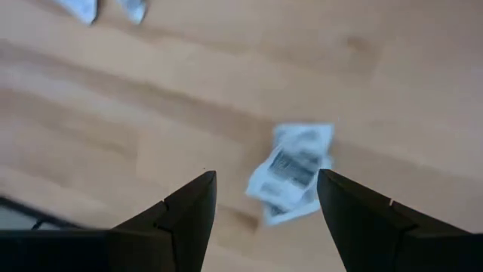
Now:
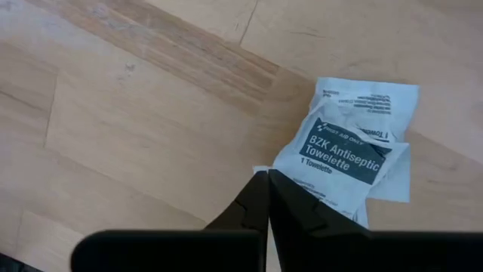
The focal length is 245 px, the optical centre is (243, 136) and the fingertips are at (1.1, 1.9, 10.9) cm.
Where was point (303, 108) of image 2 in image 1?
[269, 137]
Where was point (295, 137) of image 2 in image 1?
[267, 159]
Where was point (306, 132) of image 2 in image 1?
[273, 157]
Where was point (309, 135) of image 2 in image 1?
[275, 159]
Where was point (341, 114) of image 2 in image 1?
[292, 146]
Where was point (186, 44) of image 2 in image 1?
[203, 110]
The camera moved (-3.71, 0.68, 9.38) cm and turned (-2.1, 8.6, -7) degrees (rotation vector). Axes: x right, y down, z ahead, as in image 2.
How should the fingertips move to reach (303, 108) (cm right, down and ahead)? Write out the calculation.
Match in image 1: (269, 137)
Lens distortion: small
With the camera's turn undone = (269, 137) rotated by (2.1, -8.6, 7) degrees = (232, 129)
Shift in x = 232 - 303 = -71 px
Pixels from centre = 232 - 243 = -11 px
Depth = (focal length * move right - pixels from centre * move ahead) / shift = (245 * (-3.71) - (-11) * 9.38) / (-71) = (-908.95 - (-103.18)) / (-71) = -805.77 / (-71) = 11.3 cm
Right of the camera = (x - centre x) * depth / focal length = (303 - 243) * 11.3 / 245 = 2.8 cm
Down from the camera = (y - centre y) * depth / focal length = (108 - 136) * 11.3 / 245 = -1.3 cm
From the fingertips = (right, down, depth) - fingertips = (2.8, -1.3, 11.3) - (1.1, 1.9, 10.9) = (1.7, -3.2, 0.4) cm
Between the fingers? no
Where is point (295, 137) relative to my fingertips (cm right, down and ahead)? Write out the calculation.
Match in image 1: (267, 159)
Lens distortion: small
With the camera's turn undone = (267, 159) rotated by (2.1, -8.6, 7) degrees = (228, 150)
Shift in x = 228 - 295 = -67 px
Pixels from centre = 228 - 243 = -15 px
Depth = (focal length * move right - pixels from centre * move ahead) / shift = (245 * (-3.71) - (-15) * 9.38) / (-67) = (-908.95 - (-140.7)) / (-67) = -768.25 / (-67) = 11.5 cm
Right of the camera = (x - centre x) * depth / focal length = (295 - 243) * 11.5 / 245 = 2.4 cm
Down from the camera = (y - centre y) * depth / focal length = (137 - 136) * 11.5 / 245 = 0.0 cm
From the fingertips = (right, down, depth) - fingertips = (2.4, 0.0, 11.5) - (1.1, 1.9, 10.9) = (1.3, -1.9, 0.6) cm
Between the fingers? maybe
